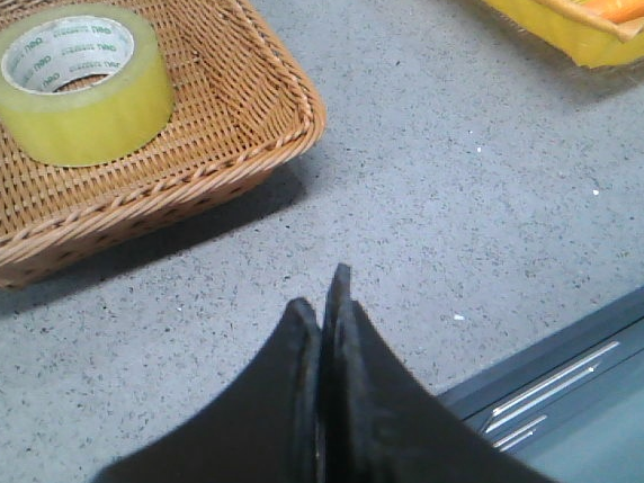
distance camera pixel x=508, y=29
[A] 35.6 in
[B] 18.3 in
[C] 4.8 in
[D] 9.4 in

[B]

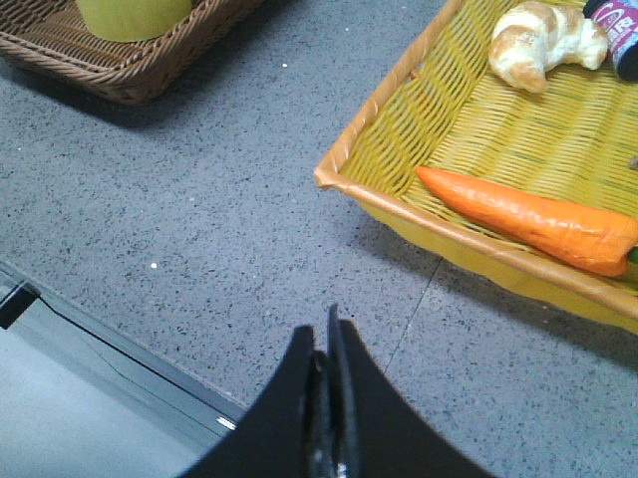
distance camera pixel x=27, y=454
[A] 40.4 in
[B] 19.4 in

[A]

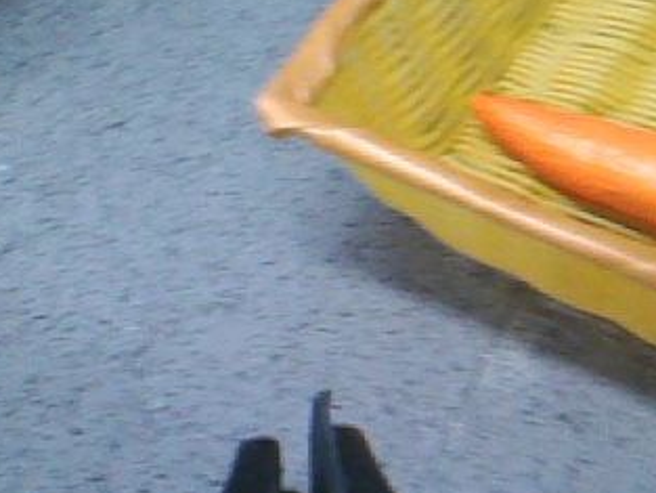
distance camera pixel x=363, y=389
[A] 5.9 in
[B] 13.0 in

[B]

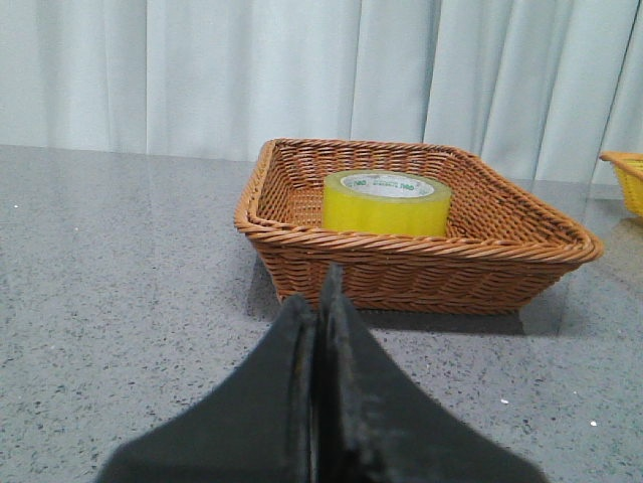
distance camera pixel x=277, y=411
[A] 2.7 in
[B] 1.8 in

[A]

